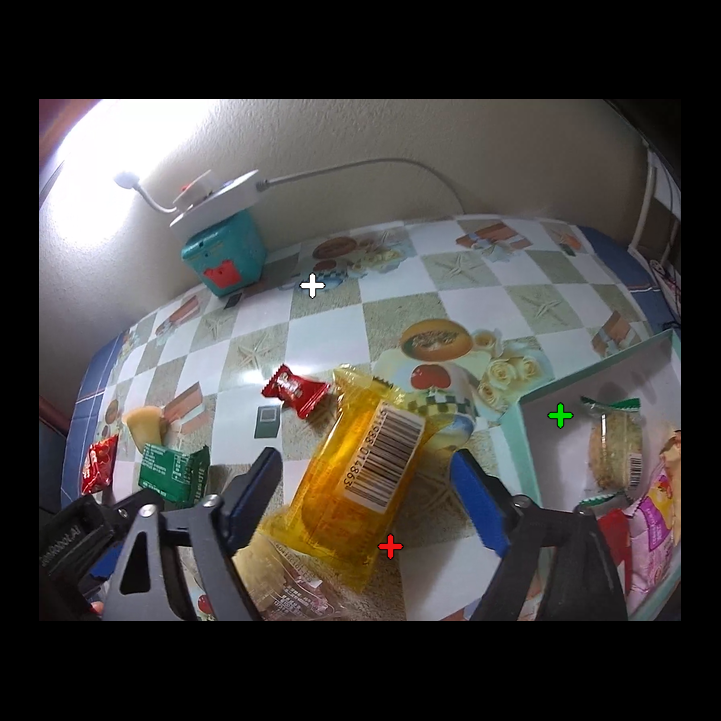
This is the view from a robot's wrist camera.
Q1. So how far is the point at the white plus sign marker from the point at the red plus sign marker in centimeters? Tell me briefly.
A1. It comes to 23.0 cm.

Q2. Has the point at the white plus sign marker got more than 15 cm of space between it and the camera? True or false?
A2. True.

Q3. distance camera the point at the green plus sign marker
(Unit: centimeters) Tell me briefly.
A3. I'd estimate 12.4 cm.

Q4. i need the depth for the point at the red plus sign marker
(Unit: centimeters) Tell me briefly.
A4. It's about 11.4 cm away.

